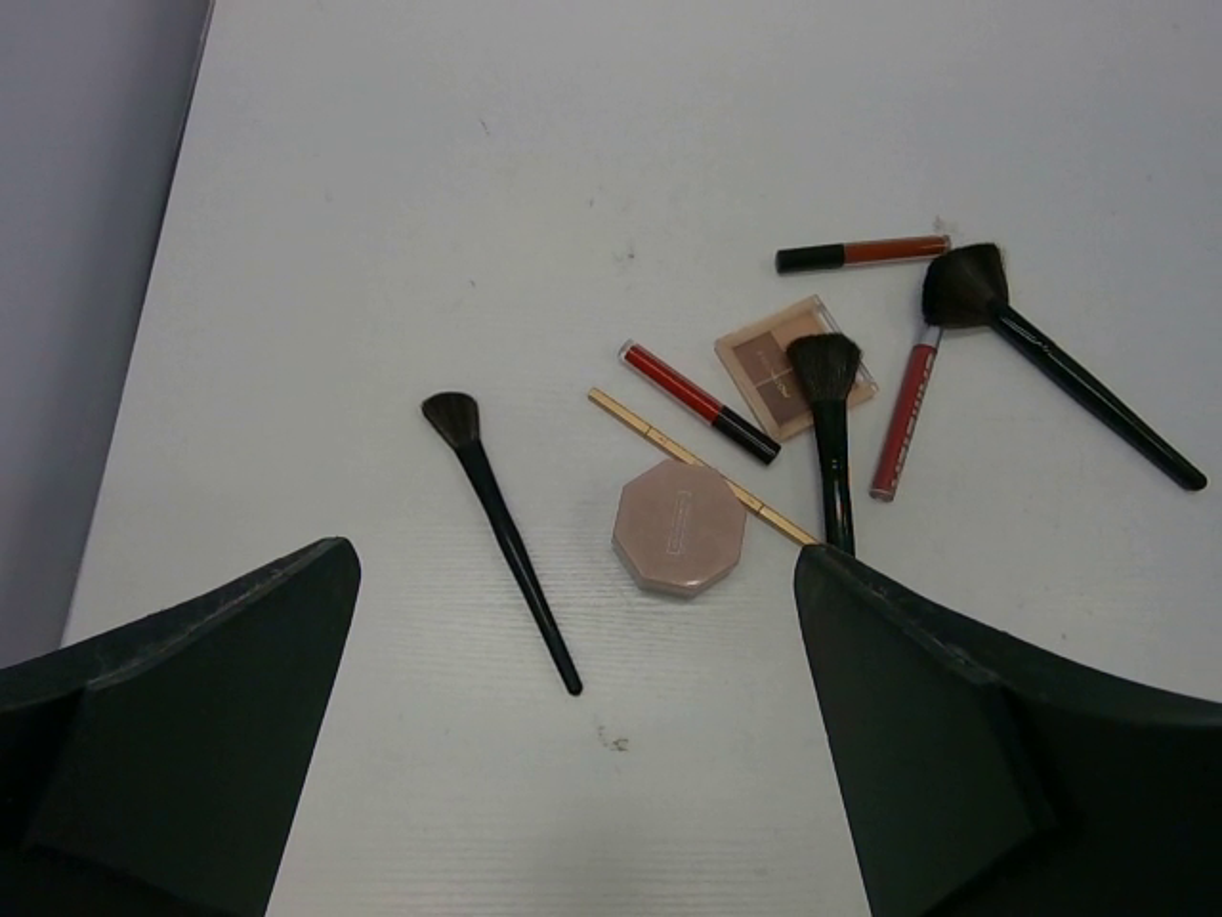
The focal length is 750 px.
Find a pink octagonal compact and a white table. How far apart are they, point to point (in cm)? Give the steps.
Pink octagonal compact: at (673, 530), depth ≈ 36.3 cm
White table: at (573, 115), depth ≈ 47.4 cm
Difference in the image plane ≈ 26.1 cm
Depth difference = 47.4 - 36.3 = 11.1 cm
Total distance = √(difference in the image plane² + depth difference²) = √(26.1² + 11.1²) = 28.4 cm
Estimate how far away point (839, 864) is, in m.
0.345
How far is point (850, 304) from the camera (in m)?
0.431
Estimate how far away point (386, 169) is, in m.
0.462
